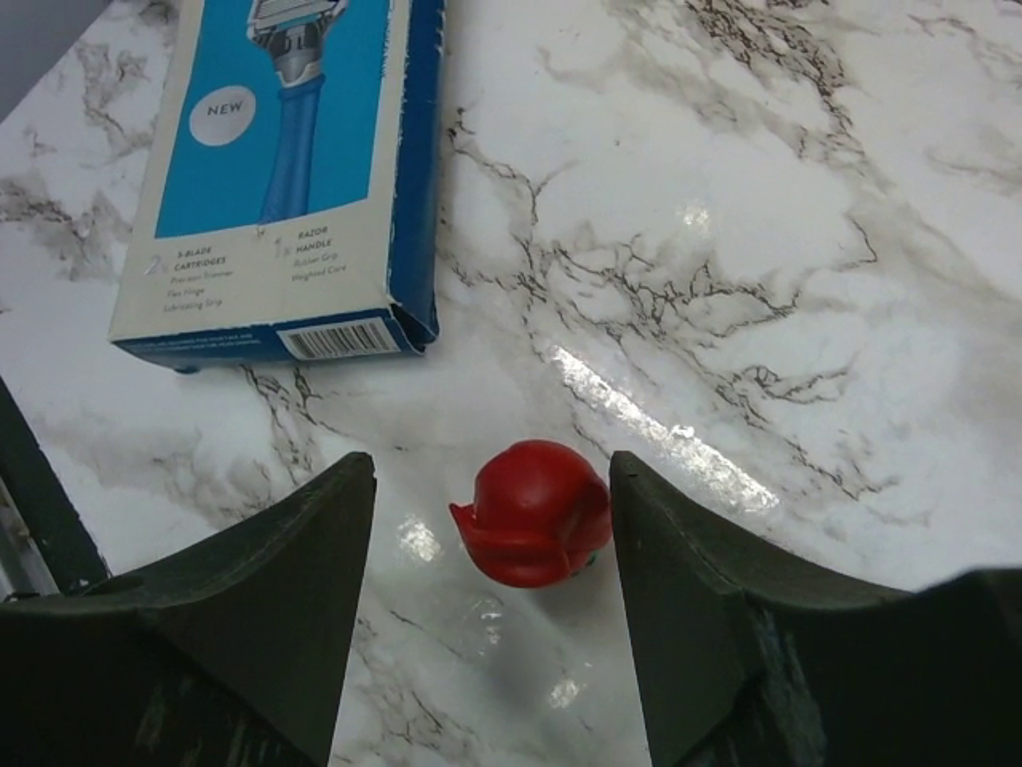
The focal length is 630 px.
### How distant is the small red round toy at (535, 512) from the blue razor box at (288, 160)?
0.165 m

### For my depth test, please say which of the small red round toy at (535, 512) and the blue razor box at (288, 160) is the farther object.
the blue razor box

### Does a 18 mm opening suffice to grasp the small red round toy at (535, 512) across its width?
nope

